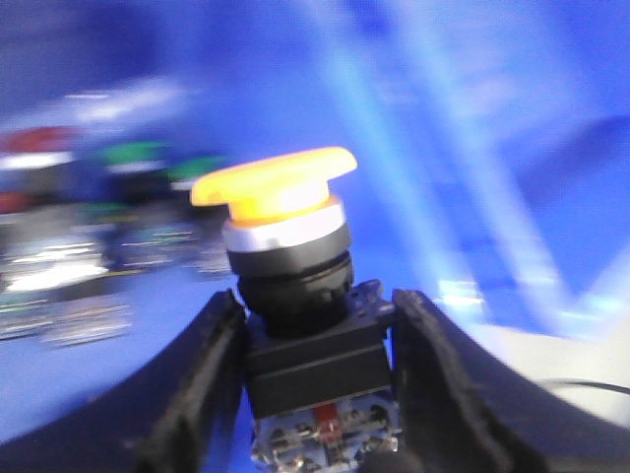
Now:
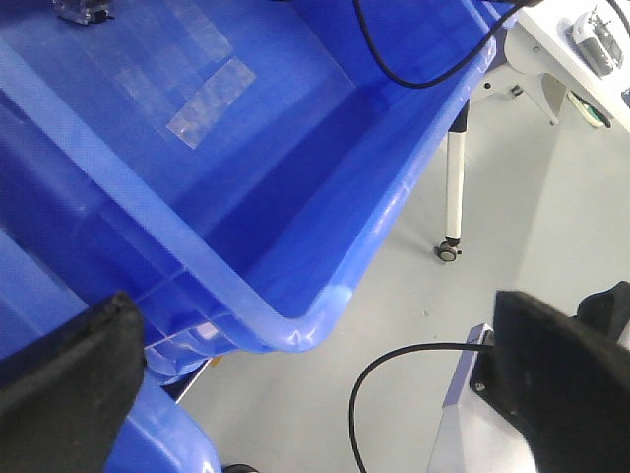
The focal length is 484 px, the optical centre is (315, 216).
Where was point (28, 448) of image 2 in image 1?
on the gripper
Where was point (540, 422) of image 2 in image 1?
on the gripper
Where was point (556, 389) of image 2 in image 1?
on the gripper
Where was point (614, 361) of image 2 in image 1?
on the gripper
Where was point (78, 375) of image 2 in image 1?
on the gripper
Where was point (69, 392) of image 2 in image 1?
on the gripper
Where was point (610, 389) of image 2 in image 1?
on the gripper
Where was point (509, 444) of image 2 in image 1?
out of view
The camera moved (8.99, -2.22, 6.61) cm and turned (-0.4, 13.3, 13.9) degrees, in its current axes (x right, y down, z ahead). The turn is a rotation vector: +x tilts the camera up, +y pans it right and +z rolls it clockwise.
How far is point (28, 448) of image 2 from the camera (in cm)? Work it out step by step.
Same point in image 1: it moves with the camera, so can't triangulate
Estimated depth: about 7.3 cm
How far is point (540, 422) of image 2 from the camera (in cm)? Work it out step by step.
Same point in image 1: it moves with the camera, so can't triangulate
Estimated depth: about 9.8 cm
